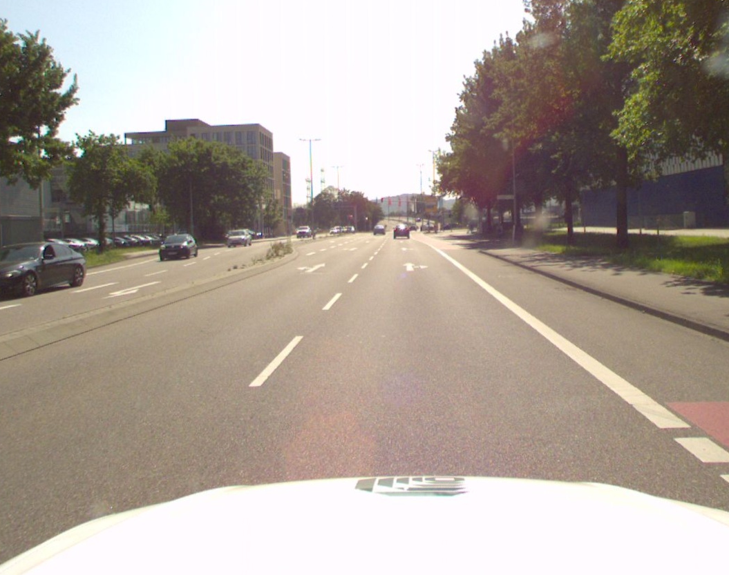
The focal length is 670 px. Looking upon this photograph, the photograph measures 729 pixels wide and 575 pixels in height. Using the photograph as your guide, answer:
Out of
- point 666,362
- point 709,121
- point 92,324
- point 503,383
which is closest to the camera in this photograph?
point 503,383

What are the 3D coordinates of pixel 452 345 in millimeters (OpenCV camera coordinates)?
(1159, 728, 8715)

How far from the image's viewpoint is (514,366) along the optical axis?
724cm

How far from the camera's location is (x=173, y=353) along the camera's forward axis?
860 centimetres

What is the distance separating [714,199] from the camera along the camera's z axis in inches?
2003

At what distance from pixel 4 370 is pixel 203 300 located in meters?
6.83

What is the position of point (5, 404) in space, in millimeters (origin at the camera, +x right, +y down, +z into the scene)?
(-3190, 1008, 6310)

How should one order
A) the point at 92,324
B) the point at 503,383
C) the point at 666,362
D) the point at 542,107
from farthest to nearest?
the point at 542,107 → the point at 92,324 → the point at 666,362 → the point at 503,383

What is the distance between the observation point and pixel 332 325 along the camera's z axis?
34.9 feet

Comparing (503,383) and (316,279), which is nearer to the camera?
(503,383)

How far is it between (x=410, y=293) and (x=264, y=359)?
7477 mm

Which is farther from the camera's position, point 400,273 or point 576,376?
point 400,273

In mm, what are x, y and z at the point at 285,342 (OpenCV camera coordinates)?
(-1027, 701, 9067)

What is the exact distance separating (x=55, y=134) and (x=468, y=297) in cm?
2814

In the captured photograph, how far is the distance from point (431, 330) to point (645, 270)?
1019 cm

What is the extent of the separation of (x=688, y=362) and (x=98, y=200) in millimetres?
49171

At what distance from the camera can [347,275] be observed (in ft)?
69.4

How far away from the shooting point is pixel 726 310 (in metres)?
10.1

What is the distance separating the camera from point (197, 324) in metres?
10.9

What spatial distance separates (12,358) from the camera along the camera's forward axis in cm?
844

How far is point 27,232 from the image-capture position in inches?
1772

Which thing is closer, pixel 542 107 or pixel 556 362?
pixel 556 362

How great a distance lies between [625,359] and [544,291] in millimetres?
8033
